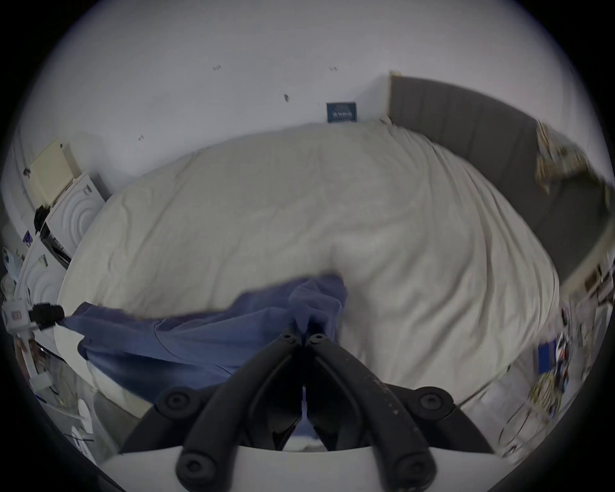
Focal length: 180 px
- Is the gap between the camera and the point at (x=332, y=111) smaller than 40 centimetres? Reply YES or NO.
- NO
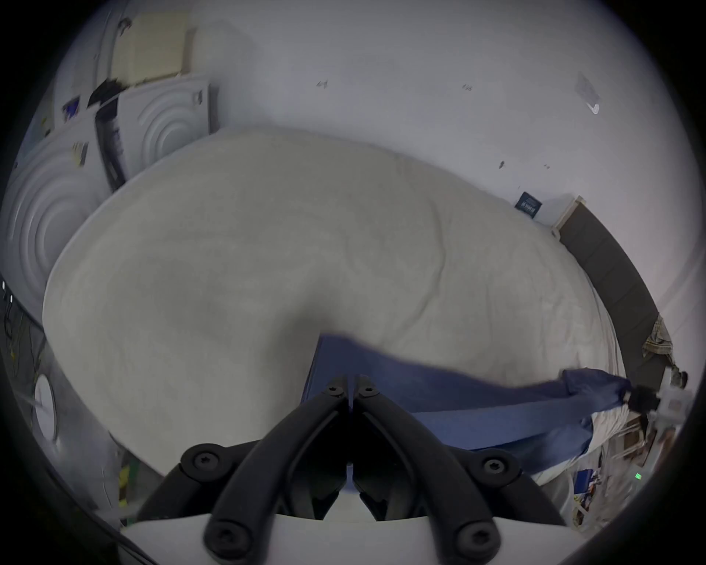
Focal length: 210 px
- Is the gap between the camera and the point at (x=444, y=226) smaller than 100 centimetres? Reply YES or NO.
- YES
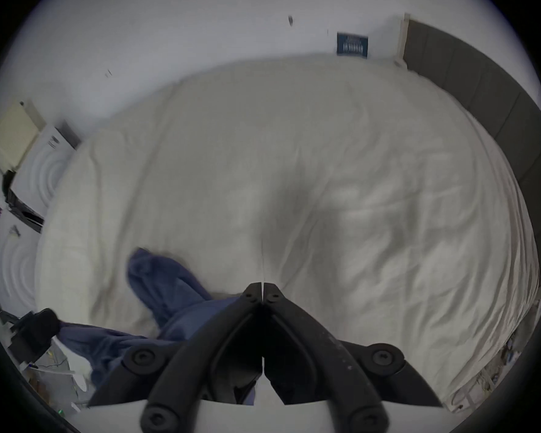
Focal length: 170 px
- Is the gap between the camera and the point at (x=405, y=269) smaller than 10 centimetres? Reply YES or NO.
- NO
